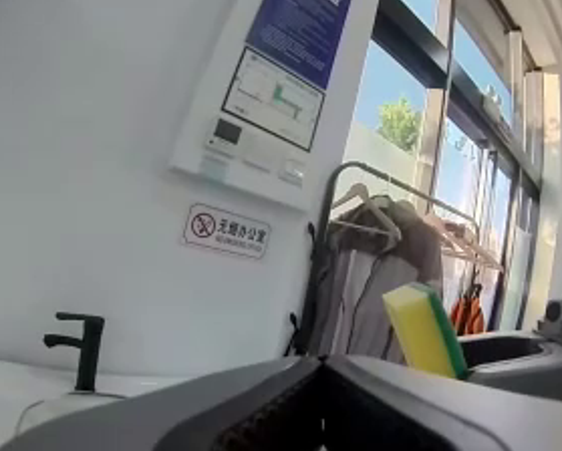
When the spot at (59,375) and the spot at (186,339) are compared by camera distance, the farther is the spot at (186,339).
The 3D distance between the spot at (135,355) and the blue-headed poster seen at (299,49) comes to 100.1 cm.
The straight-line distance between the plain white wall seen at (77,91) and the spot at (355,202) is 91.7 cm.
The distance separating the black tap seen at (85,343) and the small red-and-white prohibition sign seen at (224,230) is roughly 44.4 cm.
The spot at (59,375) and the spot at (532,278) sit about 431.9 cm from each other.
